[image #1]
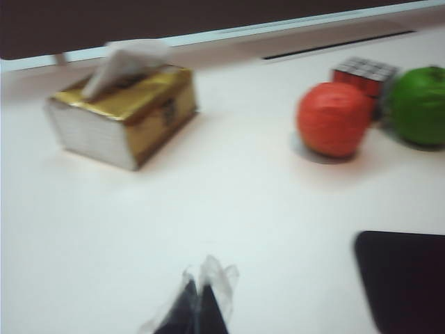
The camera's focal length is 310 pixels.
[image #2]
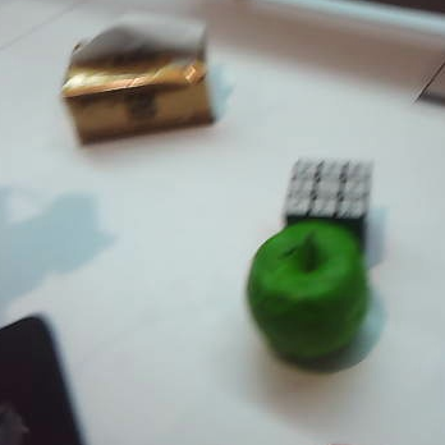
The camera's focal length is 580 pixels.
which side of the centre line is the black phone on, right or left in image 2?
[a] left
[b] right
a
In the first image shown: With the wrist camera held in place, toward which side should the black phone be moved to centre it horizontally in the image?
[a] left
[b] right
a
